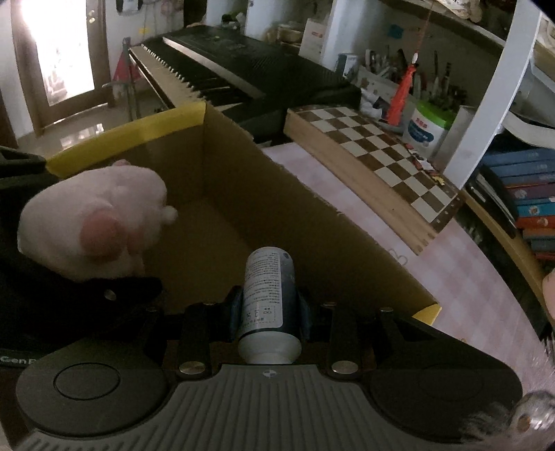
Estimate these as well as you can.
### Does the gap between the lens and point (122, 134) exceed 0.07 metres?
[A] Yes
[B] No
A

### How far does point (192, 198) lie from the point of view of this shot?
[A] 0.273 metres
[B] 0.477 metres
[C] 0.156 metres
A

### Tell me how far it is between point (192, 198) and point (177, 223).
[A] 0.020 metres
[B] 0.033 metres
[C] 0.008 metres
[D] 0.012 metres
B

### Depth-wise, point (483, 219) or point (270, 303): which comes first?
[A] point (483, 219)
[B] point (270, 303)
B

